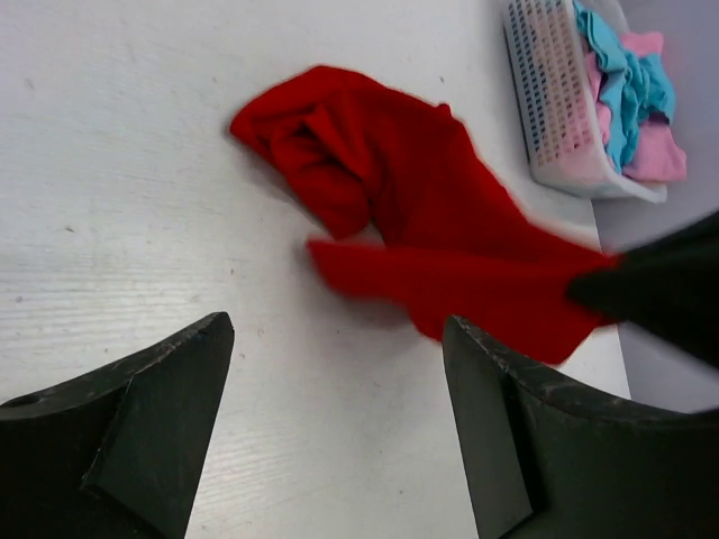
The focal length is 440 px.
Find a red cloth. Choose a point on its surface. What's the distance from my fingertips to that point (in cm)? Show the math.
Where the fingertips would meet: at (335, 323), depth ≈ 14.9 cm
Red cloth: at (363, 151), depth ≈ 33.8 cm
Forward = object depth - fingertip depth = 33.8 - 14.9 = 18.9 cm
Right of the fingertips ≈ 1.5 cm
Down from the fingertips ≈ -11.1 cm
Distance = √(forward² + right² + down²) = √(18.9² + 1.5² + (-11.1)²) = 22.0 cm
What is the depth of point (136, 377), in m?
0.089
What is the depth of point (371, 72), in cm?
42.4
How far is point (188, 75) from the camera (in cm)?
29.6
